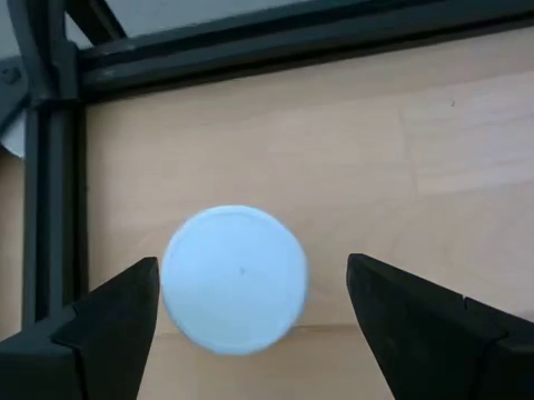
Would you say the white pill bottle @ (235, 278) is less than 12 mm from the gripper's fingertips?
no
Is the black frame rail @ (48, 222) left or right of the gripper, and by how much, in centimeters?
left 8.7 cm
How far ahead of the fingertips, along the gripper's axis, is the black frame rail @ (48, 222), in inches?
approximately 2.1 in
